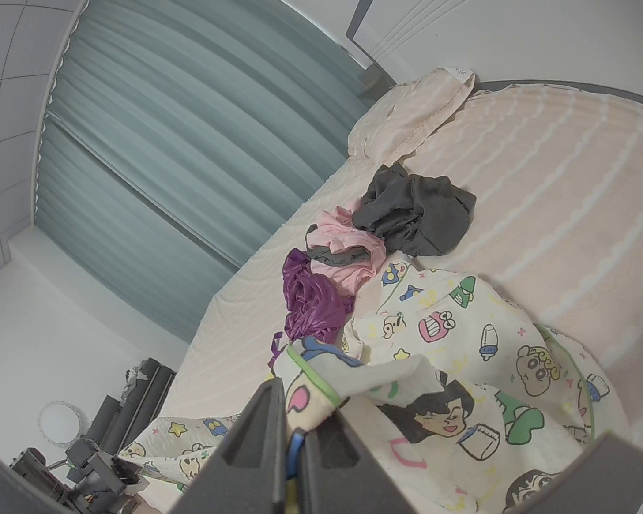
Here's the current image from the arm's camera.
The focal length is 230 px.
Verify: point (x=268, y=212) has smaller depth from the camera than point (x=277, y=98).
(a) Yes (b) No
(b)
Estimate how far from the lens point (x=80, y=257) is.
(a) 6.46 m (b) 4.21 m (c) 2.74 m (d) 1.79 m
(d)
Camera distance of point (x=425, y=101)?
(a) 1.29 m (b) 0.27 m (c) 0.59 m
(c)
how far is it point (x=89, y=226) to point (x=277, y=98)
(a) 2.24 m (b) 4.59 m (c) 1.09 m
(a)
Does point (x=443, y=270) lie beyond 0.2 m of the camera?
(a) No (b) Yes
(b)
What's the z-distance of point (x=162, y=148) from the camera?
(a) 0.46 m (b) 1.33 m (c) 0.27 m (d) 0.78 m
(b)
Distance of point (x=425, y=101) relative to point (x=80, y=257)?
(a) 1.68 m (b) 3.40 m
(b)
